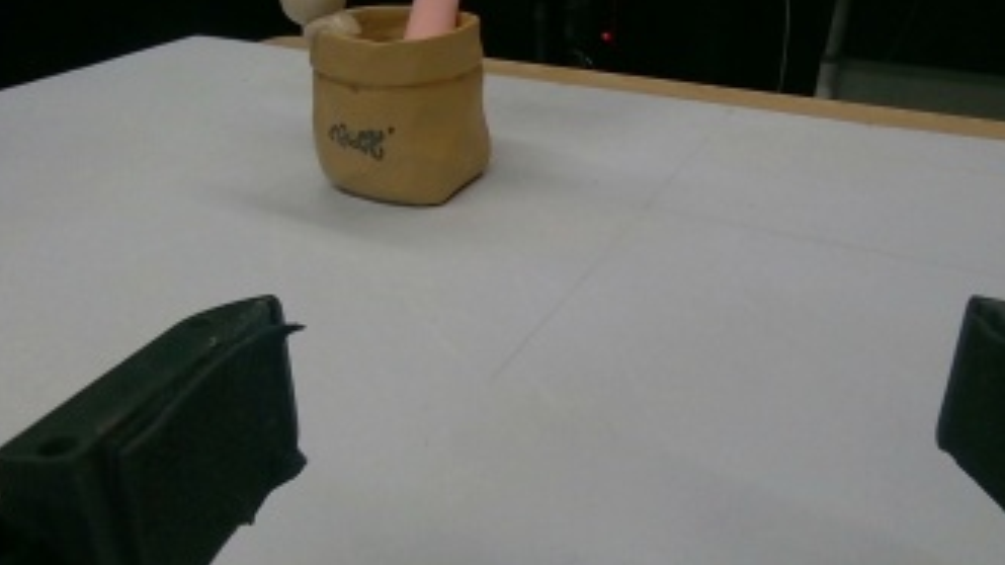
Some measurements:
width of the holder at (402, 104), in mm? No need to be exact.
76 mm
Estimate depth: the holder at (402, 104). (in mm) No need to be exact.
282 mm
